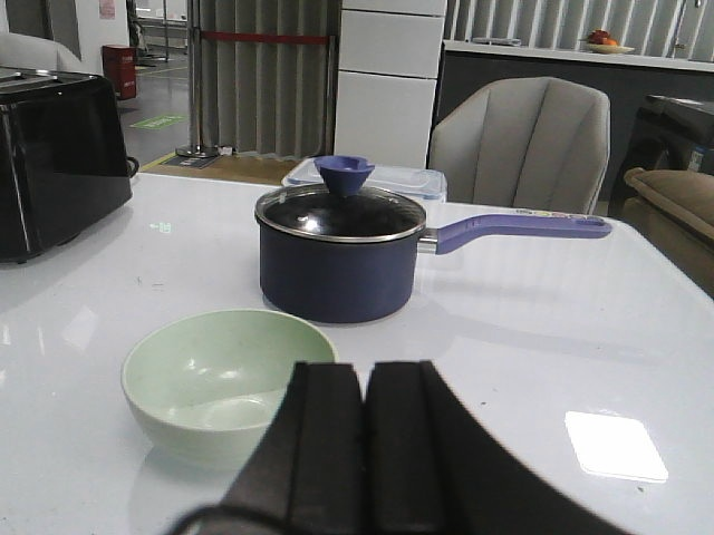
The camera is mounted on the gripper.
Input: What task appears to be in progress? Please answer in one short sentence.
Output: The gripper appears to be reaching towards the items on the table, possibly to pick up the green bowl.
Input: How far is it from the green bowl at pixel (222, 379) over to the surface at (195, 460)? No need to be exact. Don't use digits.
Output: eleven centimetres
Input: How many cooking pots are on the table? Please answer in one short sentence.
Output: There is one cooking pot on the table.
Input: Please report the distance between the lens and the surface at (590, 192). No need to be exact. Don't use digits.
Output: one hundred forty-one centimetres
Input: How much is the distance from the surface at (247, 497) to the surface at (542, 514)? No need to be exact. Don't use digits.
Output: four centimetres
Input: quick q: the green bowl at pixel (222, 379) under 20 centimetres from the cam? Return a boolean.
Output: false
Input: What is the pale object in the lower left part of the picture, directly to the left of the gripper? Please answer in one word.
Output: Bowl
